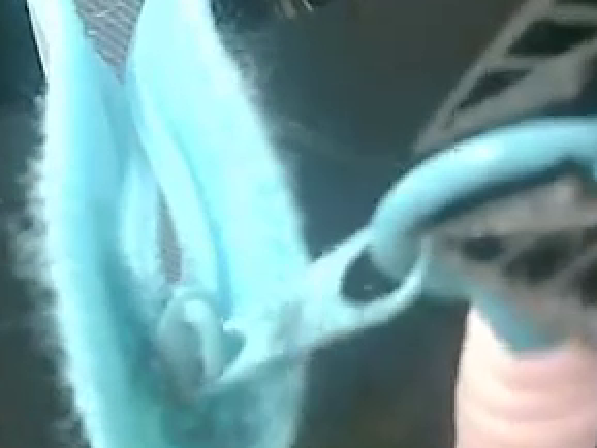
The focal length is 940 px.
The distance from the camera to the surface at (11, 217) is 18.3in.
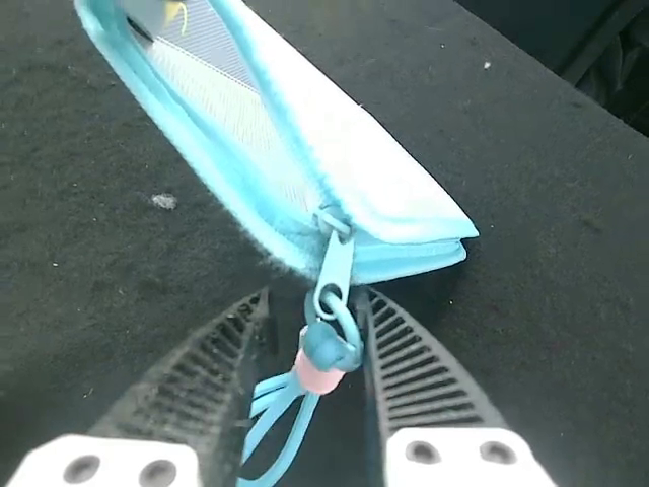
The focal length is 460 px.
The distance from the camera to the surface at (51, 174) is 11.0in.
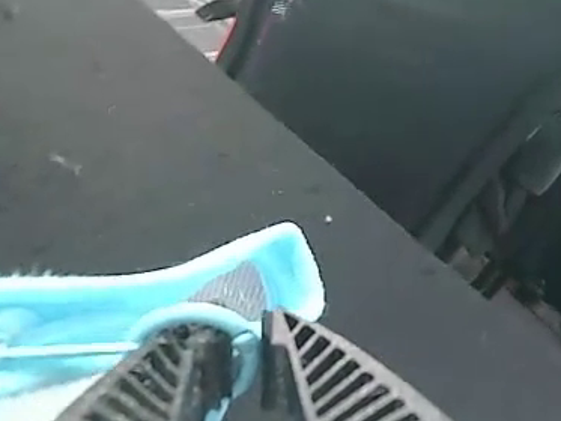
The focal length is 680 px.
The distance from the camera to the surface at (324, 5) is 27.4in.
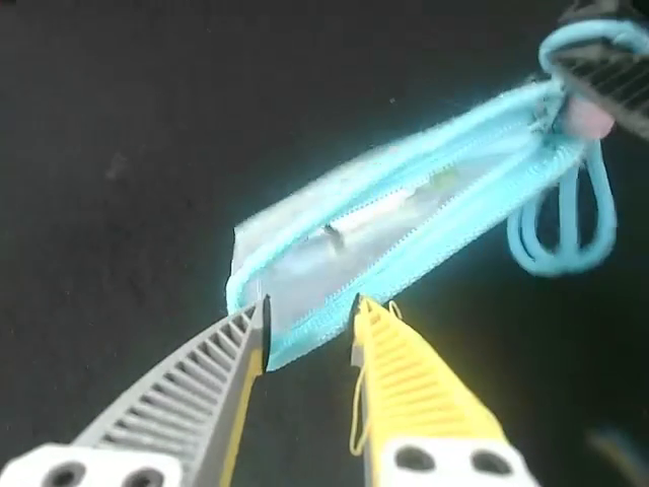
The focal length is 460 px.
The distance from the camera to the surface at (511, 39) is 13.2in.
